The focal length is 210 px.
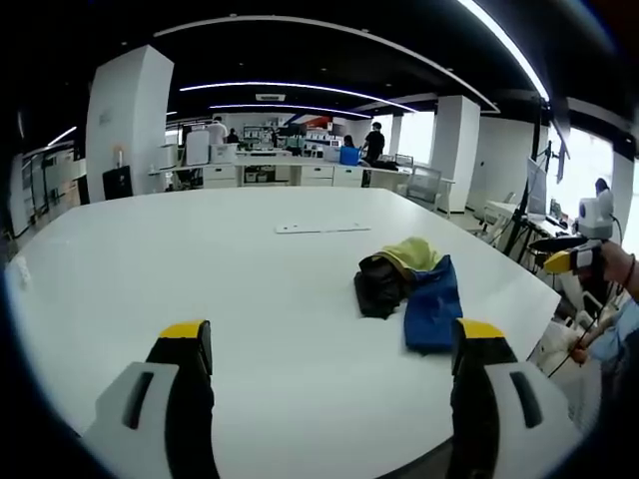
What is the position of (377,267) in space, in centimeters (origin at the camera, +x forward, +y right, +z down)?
(37.6, 8.9, 6.0)

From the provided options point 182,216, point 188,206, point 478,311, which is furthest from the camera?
point 188,206

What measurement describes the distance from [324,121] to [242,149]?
3.06 meters

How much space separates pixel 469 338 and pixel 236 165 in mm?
2432

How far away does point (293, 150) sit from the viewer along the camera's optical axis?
211.17 inches

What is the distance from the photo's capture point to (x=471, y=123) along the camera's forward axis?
3.31 metres

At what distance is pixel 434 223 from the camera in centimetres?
80.9

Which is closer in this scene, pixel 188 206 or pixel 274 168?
pixel 188 206

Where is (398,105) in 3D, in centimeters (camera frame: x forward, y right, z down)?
(503.4, 202.0, -375.8)

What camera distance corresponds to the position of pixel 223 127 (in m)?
3.38

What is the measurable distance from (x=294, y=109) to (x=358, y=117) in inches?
86.30

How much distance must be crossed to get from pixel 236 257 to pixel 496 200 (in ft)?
17.36

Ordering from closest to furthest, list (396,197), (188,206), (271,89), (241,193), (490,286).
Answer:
(490,286) < (188,206) < (241,193) < (396,197) < (271,89)

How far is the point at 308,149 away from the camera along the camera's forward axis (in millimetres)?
5270

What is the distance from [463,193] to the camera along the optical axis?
3.94 m

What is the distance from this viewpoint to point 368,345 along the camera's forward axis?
266 mm

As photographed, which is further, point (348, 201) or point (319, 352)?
point (348, 201)

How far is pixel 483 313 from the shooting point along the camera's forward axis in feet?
1.04

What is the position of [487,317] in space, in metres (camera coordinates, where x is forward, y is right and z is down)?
(0.307, 0.315, 0.164)

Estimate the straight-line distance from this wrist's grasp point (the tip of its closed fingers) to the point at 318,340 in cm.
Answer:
17.6

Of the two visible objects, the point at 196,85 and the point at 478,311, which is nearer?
the point at 478,311

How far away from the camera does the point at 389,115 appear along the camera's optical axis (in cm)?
586.1

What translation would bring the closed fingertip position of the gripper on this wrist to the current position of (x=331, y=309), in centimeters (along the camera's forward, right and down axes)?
(20.8, 0.7, 7.2)

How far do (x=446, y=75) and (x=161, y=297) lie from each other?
4549 mm

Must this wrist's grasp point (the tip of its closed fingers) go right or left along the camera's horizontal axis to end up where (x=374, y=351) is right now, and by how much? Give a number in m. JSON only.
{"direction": "right", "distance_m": 0.066}

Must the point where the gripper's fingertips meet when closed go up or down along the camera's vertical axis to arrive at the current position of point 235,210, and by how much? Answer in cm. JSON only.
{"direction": "up", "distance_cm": 14.4}

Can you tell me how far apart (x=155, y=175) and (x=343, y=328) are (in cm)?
272.8
